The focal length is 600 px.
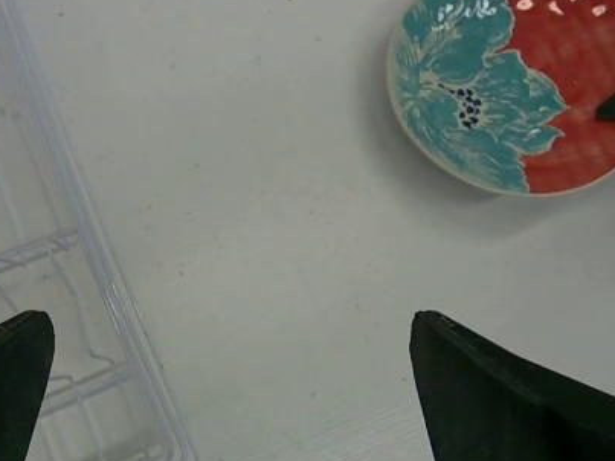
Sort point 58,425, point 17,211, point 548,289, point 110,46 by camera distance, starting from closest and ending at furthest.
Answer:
1. point 58,425
2. point 17,211
3. point 110,46
4. point 548,289

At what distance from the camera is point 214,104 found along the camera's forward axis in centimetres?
49.7

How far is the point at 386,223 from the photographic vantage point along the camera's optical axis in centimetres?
50.7

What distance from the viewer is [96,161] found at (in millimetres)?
458

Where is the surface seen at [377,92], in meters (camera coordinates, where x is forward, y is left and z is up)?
(0.539, -0.061, 0.121)

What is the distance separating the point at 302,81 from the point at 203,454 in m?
0.32

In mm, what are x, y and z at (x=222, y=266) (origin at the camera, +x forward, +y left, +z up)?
(462, 67, -28)

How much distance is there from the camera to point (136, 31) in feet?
1.63

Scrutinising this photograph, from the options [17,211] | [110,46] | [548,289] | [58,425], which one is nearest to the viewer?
[58,425]

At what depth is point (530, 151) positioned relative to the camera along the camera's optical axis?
1.639 ft

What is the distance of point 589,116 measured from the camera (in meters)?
0.51

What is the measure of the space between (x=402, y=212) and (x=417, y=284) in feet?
0.20

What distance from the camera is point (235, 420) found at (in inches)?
17.07

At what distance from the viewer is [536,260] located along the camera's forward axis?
0.53 meters

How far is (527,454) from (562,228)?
500 mm

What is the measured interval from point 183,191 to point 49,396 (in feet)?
0.60

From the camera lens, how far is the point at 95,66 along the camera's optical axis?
18.86 inches

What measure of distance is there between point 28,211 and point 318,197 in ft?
0.75

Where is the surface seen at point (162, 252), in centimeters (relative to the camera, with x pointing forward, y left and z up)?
(45.3, 11.2, -1.7)

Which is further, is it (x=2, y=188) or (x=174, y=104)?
(x=174, y=104)

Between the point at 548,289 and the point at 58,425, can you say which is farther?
the point at 548,289

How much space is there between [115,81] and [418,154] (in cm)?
26.5

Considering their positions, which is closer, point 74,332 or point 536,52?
point 74,332
